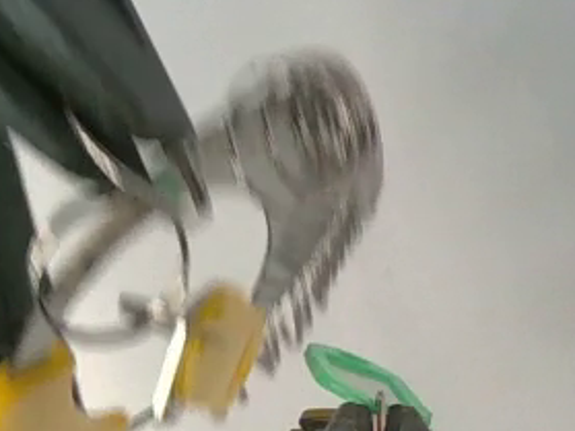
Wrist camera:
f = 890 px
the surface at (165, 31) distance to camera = 0.40 m
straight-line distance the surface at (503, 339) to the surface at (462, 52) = 0.12 m
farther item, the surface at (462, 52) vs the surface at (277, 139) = the surface at (462, 52)
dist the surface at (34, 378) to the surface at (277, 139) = 0.05 m
